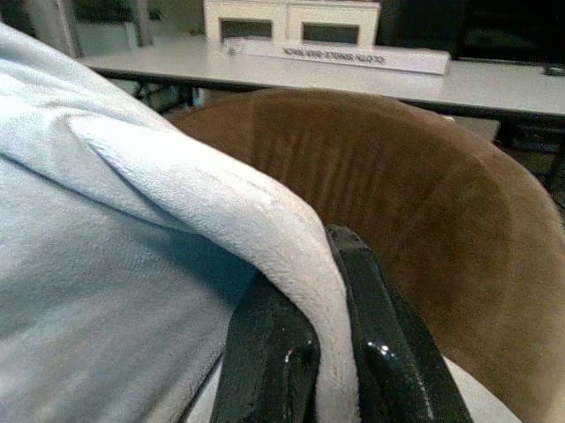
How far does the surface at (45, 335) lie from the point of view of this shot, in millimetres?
75 mm.

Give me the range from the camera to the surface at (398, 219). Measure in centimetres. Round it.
61 cm.

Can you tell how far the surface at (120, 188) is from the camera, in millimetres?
73 mm.

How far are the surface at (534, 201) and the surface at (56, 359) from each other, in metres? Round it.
0.58 m.

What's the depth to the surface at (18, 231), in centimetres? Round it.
7 cm.

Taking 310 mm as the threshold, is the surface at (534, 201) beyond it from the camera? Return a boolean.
True

